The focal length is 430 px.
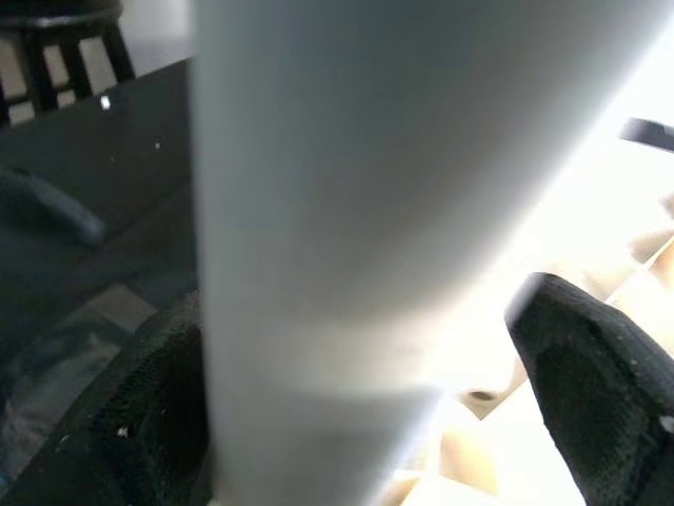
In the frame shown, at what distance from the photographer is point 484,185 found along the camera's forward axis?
0.056 meters

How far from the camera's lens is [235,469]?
7.7 cm

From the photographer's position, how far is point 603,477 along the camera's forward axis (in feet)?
0.216

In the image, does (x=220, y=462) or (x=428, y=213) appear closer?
(x=428, y=213)

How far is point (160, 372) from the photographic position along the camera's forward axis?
66mm

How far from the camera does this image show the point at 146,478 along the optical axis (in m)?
0.062

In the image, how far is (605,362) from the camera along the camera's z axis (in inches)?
2.67

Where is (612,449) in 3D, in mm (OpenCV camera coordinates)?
(42, 31, 65)

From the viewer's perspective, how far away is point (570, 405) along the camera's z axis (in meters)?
0.074

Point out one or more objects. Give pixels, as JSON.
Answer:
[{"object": "leg", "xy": [317, 211]}]

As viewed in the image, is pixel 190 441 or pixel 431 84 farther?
pixel 190 441

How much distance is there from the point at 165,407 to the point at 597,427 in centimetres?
6.8

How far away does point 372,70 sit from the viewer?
5.1 centimetres

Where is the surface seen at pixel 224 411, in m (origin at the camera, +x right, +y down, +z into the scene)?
(-0.019, 0.028, 0.073)

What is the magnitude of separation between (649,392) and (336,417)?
45 mm
